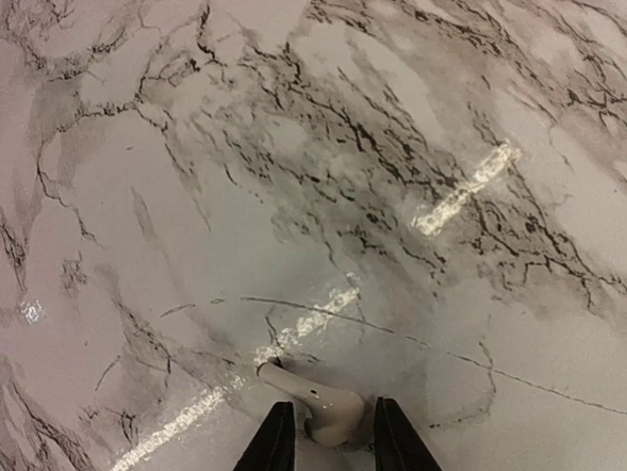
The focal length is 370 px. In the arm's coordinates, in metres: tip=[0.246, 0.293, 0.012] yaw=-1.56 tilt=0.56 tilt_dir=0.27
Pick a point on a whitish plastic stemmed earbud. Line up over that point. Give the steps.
Whitish plastic stemmed earbud: pixel (336, 409)
Where the gripper would land: (336, 417)
Gap right in the image ~ 0.000 m
Gap up in the image ~ 0.003 m
Image right, in the arm's axes = (cos(yaw), sin(yaw)) = (cos(-1.56), sin(-1.56)) = (0.011, -1.000)
Image up, in the arm's axes = (-sin(yaw), cos(yaw)) = (1.000, 0.011)
Move = gap right * image right + gap up * image up = 0.000 * (0.011, -1.000) + 0.003 * (1.000, 0.011) = (0.003, 0.000) m
New position = tip + move = (0.246, 0.293) + (0.003, 0.000) = (0.249, 0.293) m
Length of the move = sqrt(0.003**2 + 0.000**2) = 0.003 m
Lined up before moving (within 0.02 m)? 0.003 < 0.02, so yes
